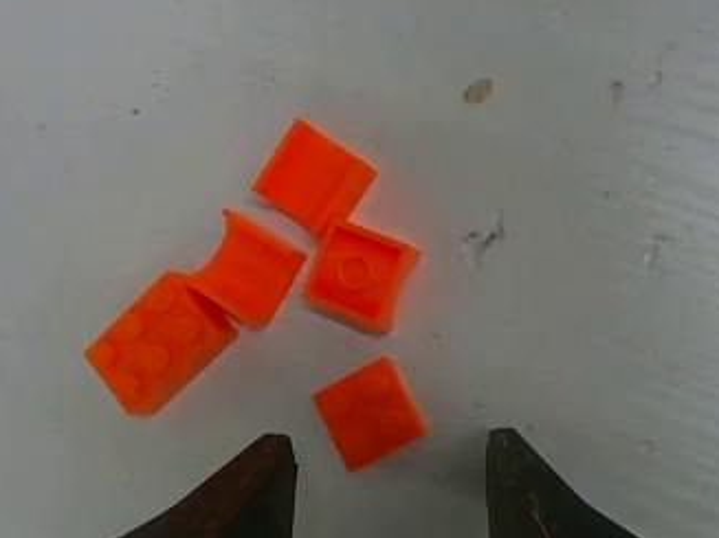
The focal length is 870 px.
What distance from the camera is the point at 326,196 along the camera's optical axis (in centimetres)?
15.8

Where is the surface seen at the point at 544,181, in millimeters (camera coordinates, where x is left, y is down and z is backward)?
(-33, -15, -154)

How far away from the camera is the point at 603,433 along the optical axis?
0.478 feet

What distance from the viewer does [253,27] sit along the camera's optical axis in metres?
0.174

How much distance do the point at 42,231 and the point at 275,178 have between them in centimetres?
5.4

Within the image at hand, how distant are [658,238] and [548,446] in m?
0.041

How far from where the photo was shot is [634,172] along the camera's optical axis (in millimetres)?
149

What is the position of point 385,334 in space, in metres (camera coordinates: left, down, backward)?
(-0.005, 0.012, -0.159)

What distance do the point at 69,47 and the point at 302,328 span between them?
0.254 ft

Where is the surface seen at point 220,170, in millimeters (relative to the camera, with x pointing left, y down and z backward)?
(26, -19, -172)

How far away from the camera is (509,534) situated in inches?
4.17

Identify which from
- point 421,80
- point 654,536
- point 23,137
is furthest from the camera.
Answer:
point 23,137

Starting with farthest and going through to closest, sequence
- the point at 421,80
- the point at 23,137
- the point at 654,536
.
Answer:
the point at 23,137
the point at 421,80
the point at 654,536

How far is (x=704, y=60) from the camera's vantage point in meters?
0.148

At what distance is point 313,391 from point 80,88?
7.9cm

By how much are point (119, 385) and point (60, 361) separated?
2.3 centimetres

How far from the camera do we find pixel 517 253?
15.3cm

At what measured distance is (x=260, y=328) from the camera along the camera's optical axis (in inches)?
6.55

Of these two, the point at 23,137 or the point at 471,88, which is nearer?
the point at 471,88

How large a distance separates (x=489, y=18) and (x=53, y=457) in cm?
12.0

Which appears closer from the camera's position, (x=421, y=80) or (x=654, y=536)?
(x=654, y=536)

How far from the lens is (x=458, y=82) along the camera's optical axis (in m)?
0.160

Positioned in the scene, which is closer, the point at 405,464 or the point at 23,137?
the point at 405,464
